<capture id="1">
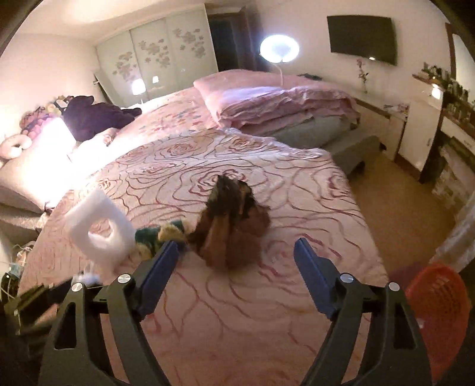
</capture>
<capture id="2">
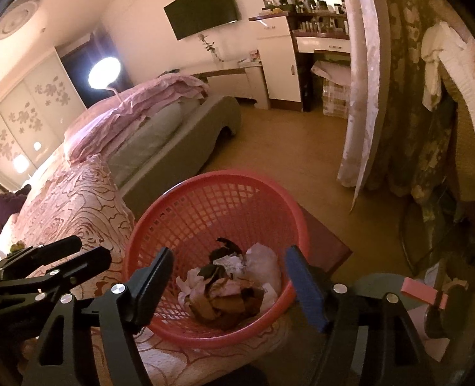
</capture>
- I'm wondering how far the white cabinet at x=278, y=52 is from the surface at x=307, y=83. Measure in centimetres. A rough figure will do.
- 33 cm
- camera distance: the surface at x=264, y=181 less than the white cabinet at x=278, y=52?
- yes
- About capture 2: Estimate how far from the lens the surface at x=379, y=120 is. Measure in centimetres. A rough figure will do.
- 40 cm
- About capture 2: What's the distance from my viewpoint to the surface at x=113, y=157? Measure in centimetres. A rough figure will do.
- 78 cm
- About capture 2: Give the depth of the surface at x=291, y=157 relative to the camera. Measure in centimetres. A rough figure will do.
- 106 cm
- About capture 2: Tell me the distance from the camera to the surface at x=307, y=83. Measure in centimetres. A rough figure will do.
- 126 cm
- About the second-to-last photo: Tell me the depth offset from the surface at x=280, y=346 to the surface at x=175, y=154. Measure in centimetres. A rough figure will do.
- 29 cm
